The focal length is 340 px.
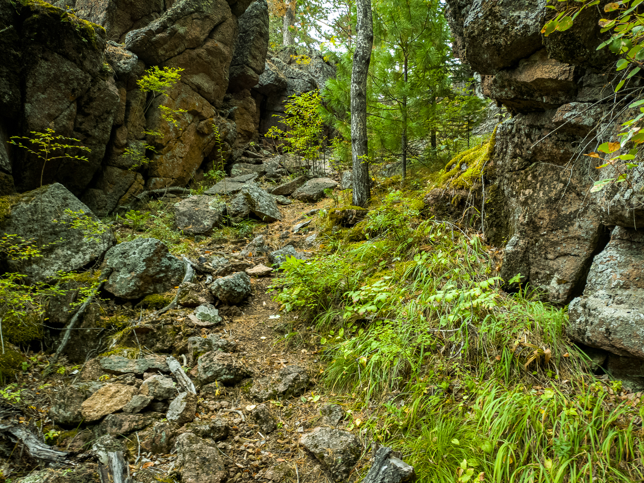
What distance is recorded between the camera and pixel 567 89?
3260 millimetres

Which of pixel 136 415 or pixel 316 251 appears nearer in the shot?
pixel 136 415

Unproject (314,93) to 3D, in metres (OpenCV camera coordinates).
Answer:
(-0.20, -4.09, 9.38)

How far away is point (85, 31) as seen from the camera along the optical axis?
6.24 m

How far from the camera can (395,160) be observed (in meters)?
8.27

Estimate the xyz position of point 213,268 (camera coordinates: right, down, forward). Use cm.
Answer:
(-175, 43, 556)

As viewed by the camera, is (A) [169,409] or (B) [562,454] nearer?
(B) [562,454]

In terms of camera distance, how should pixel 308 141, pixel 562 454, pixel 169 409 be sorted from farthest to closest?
pixel 308 141 > pixel 169 409 > pixel 562 454

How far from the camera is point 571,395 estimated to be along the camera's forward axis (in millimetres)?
2593

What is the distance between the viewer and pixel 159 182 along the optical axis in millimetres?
8651

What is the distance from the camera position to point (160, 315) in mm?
4305

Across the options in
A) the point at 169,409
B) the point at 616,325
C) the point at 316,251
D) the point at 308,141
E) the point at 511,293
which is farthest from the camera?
the point at 308,141

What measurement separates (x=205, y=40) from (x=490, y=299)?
954 centimetres

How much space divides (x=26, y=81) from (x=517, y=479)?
8216 mm

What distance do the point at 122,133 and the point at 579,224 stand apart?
28.5ft

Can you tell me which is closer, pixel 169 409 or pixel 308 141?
pixel 169 409

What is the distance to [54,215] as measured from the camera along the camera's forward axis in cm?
524

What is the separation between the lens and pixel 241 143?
1157 cm

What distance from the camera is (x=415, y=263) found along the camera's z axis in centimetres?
423

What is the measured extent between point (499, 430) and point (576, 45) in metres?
3.31

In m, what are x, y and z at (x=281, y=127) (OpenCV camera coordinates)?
(-1.53, -4.31, 12.82)

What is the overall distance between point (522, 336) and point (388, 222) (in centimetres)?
255

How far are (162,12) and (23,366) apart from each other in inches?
383
